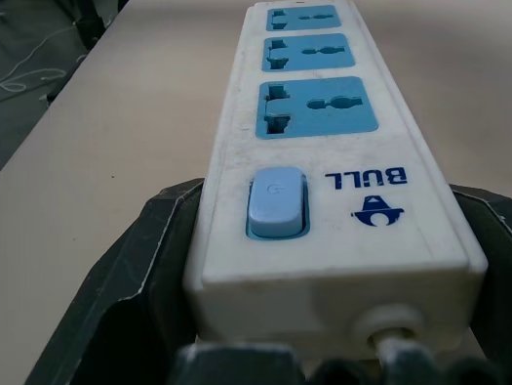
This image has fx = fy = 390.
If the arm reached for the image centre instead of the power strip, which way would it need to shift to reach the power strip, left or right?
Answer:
Right
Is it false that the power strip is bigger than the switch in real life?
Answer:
No
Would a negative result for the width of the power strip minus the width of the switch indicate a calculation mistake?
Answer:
Yes
